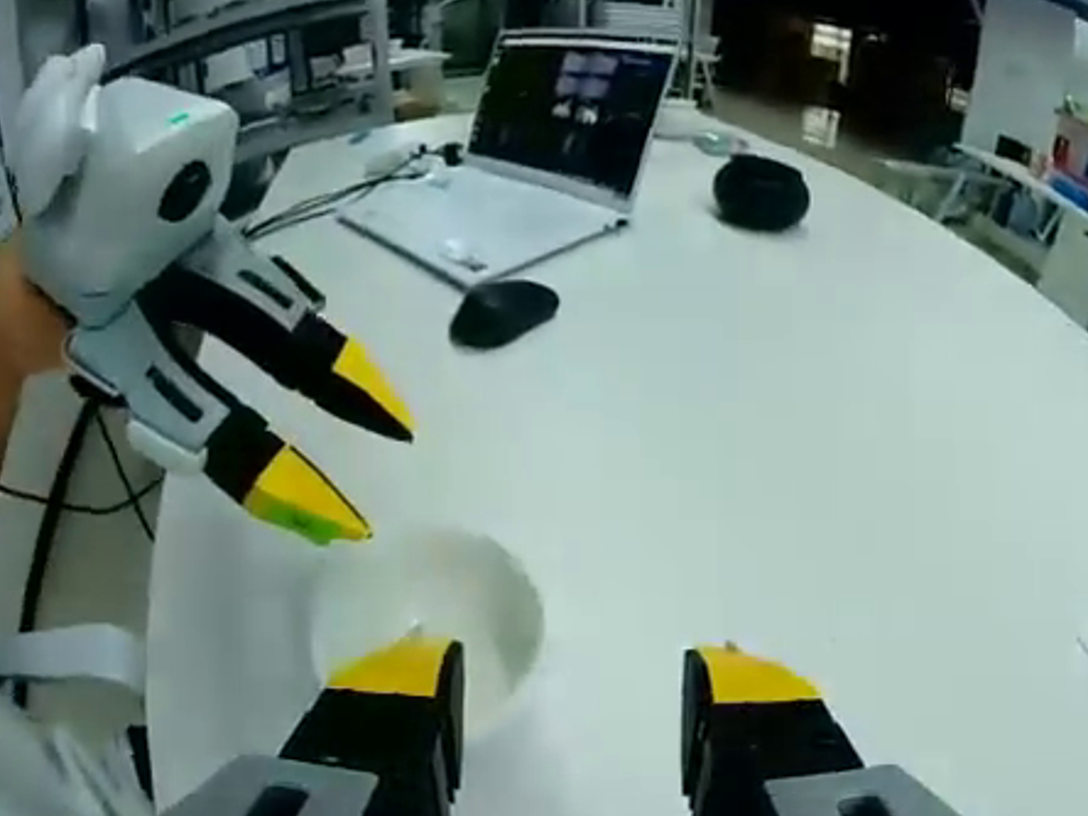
**To reach where the black mouse sits, must the laptop move closer to the camera or farther from the camera?**
closer

**Should the laptop go down or up in the frame in order to reach the black mouse?**
down

